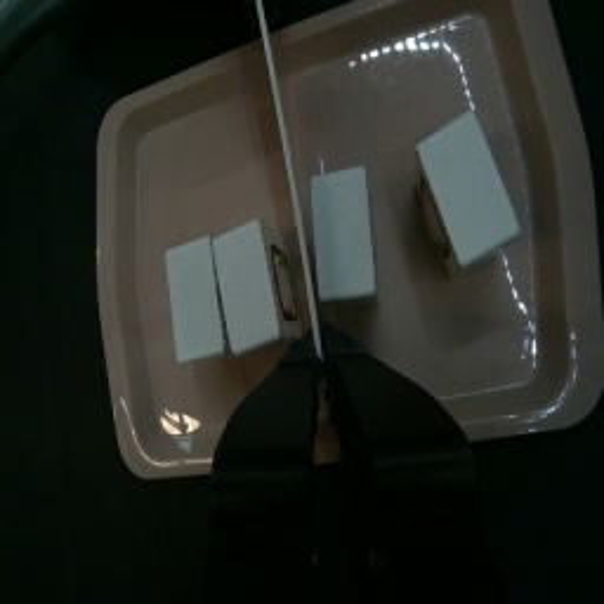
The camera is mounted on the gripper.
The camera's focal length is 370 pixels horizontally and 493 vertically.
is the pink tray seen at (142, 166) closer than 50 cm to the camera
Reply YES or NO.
YES.
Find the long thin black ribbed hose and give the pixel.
I can't find the long thin black ribbed hose in this picture.
